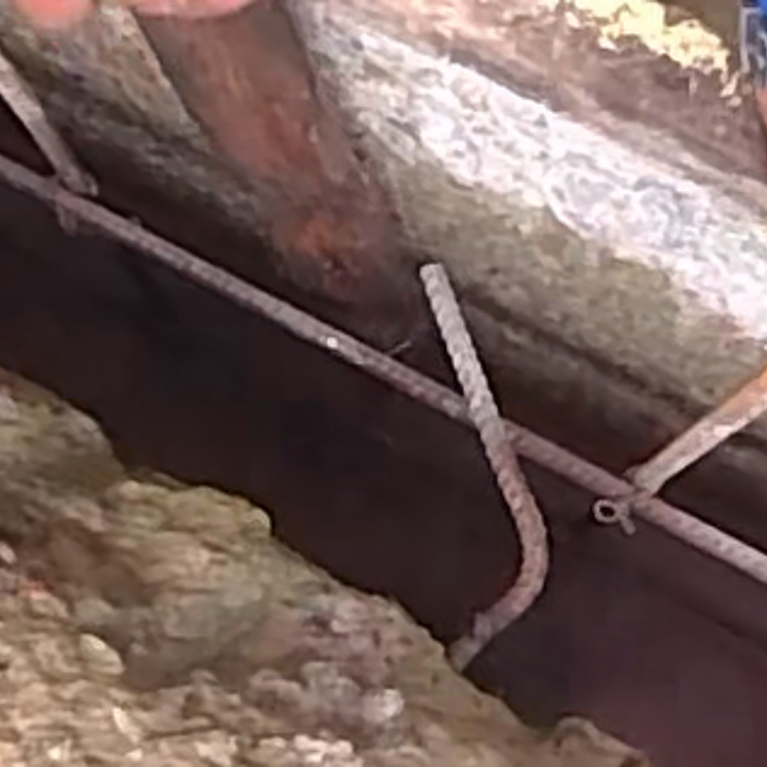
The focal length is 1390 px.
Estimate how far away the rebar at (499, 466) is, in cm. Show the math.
Endpoints: (433, 261), (461, 671)
True size ~ 16.7 cm
Apparent size = sqrt((461 - 433)**2 + (671 - 261)**2) = 411 px
Distance = focal length * true size / apparent size = 1390 * 16.7 / 411 = 56.5 cm
